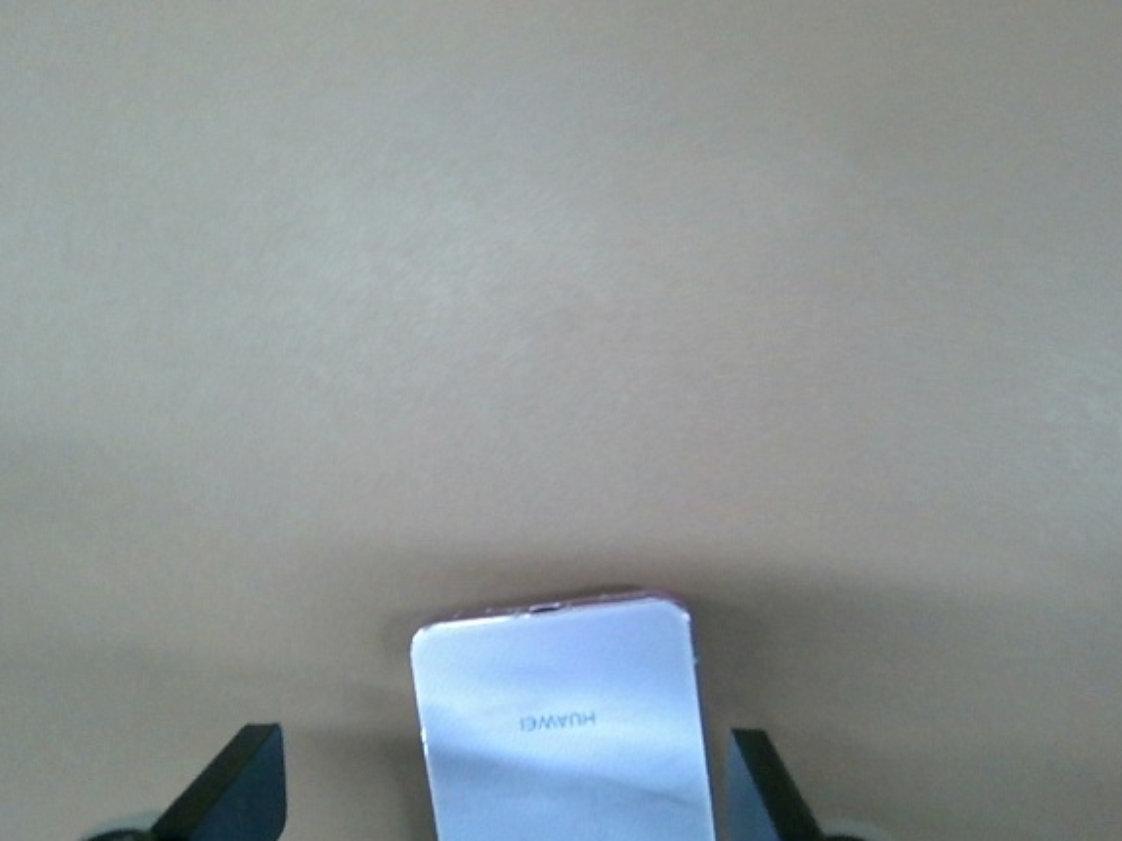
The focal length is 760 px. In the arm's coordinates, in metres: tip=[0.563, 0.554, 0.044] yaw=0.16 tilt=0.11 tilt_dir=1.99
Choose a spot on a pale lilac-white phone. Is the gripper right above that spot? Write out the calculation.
Pale lilac-white phone: pixel (567, 785)
Going straight down, the gripper lands at: (518, 719)
Gap right in the image ≈ 0.012 m
Gap up in the image ≈ -0.016 m
Image right, in the arm's axes = (cos(yaw), sin(yaw)) = (cos(0.16), sin(0.16)) = (0.987, 0.159)
Image up, in the arm's axes = (-sin(yaw), cos(yaw)) = (-0.159, 0.987)
Move = gap right * image right + gap up * image up = 0.012 * (0.987, 0.159) + (-0.016) * (-0.159, 0.987) = (0.014, -0.014) m
Target = tip + move = (0.563, 0.554) + (0.014, -0.014) = (0.577, 0.540) m
Length of the move = sqrt(0.014^2 + (-0.014)^2) = 0.01980 m
Lined up (within 0.02 m)? 0.01980 < 0.02, so yes
